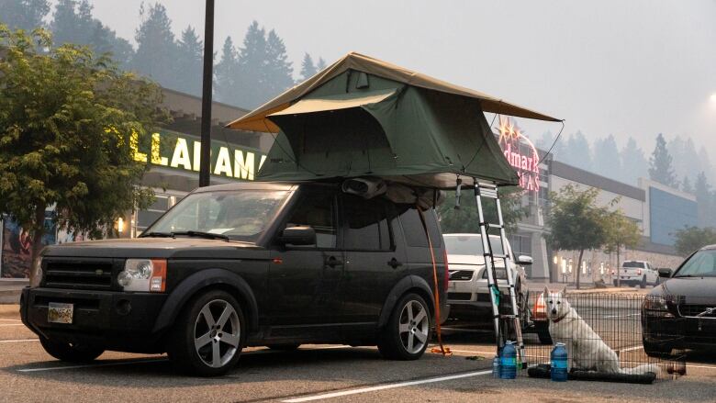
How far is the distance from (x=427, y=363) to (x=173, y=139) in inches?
673

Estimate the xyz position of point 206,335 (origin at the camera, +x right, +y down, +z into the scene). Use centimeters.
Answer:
(-131, 116, 835)

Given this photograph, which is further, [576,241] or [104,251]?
[576,241]

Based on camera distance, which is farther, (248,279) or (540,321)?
(540,321)

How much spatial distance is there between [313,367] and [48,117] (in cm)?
1317

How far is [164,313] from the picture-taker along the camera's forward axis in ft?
26.3

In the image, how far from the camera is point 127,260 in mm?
8234

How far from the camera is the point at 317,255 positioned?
9.59 meters

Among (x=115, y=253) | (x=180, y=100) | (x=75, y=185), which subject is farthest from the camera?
(x=180, y=100)

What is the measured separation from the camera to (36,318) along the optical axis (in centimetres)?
855

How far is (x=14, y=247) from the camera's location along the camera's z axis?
124 ft

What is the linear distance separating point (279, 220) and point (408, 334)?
2.33 meters

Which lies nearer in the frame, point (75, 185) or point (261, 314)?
point (261, 314)

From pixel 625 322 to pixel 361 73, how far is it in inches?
247

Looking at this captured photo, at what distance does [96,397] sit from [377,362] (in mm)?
4080

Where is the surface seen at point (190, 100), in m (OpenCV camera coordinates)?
(-7.39, -4.46, 42.41)

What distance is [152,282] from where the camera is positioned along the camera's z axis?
319 inches

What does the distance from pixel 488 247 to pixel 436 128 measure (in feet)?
4.66

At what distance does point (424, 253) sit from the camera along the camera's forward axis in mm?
11148

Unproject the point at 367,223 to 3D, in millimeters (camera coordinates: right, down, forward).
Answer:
(105, 240, 10484)

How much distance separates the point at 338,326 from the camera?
979 cm

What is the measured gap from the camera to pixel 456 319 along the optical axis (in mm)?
13922

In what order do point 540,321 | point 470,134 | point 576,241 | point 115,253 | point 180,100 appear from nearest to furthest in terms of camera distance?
point 115,253, point 470,134, point 540,321, point 180,100, point 576,241
